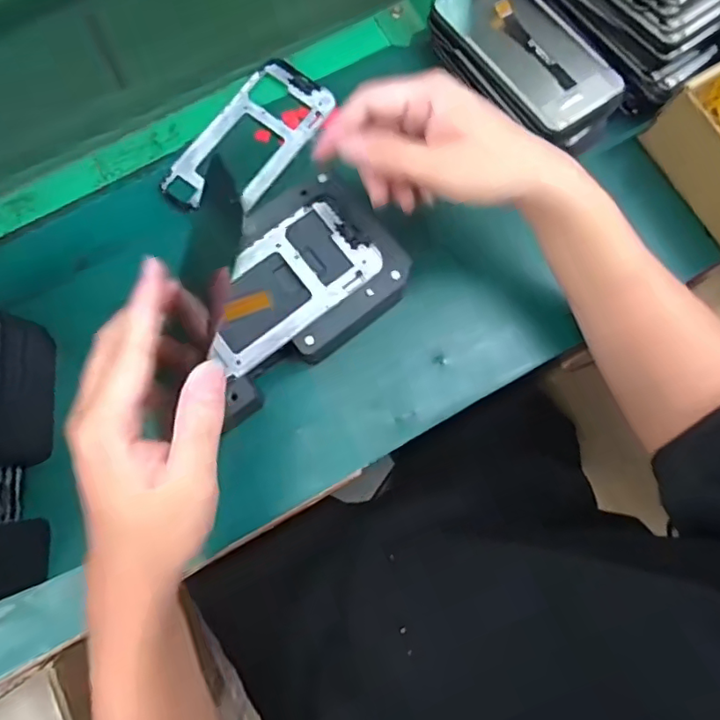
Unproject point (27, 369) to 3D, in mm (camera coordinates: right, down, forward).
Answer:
(-237, 6, 391)

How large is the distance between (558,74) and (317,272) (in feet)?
0.808

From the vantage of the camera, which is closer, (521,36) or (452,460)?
(521,36)

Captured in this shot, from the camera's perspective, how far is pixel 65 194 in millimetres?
456

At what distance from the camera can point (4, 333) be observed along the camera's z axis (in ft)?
1.210

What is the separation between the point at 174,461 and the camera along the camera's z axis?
0.262 metres

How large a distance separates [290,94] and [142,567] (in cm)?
38.5

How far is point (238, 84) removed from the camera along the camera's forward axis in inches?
18.33

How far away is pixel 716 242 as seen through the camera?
0.450 metres

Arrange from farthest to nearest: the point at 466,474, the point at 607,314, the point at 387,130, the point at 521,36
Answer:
the point at 466,474, the point at 521,36, the point at 607,314, the point at 387,130

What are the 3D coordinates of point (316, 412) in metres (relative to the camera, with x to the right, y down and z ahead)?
(-0.034, 0.039, 0.429)

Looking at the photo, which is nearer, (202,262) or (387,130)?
(387,130)

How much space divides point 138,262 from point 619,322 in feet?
1.203

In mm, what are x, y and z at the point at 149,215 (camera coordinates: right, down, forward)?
(-177, -122, 450)

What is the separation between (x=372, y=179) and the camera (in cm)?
34.3

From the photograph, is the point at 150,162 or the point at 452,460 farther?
the point at 452,460

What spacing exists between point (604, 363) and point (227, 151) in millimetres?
346

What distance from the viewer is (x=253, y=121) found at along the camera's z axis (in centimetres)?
46.2

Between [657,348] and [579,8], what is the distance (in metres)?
0.287

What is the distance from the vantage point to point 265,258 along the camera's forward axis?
1.308 ft

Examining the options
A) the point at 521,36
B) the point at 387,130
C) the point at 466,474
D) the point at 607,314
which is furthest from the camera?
the point at 466,474

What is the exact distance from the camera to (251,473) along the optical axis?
422 mm

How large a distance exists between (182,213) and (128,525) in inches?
10.71
